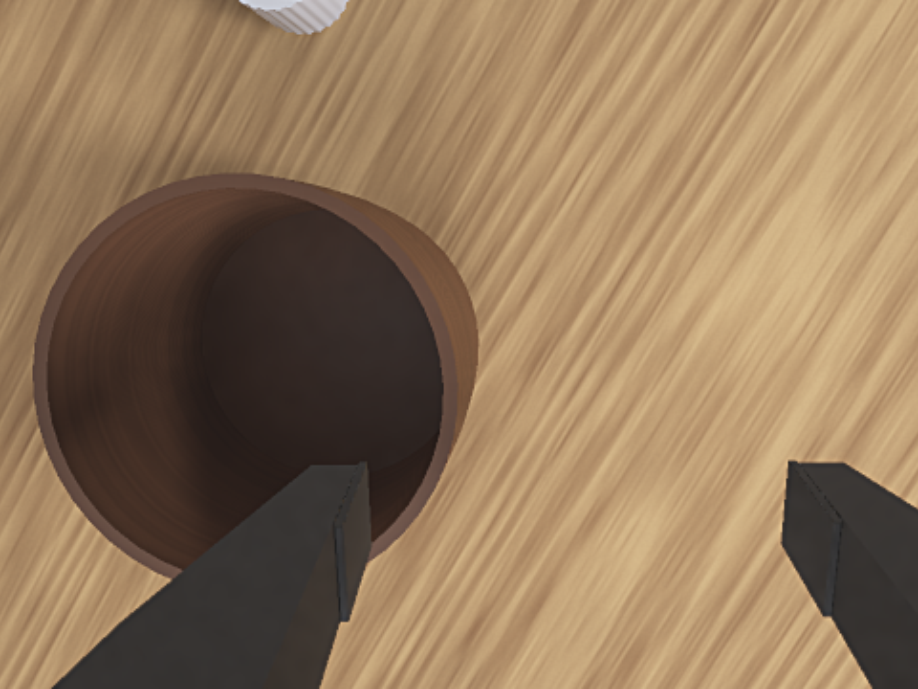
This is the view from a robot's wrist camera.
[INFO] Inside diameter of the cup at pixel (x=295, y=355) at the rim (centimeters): 7.4
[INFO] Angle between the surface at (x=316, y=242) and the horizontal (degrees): 0
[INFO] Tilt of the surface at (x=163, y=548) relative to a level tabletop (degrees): 89
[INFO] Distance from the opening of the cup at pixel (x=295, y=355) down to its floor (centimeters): 6.7
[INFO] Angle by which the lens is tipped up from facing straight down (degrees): 10
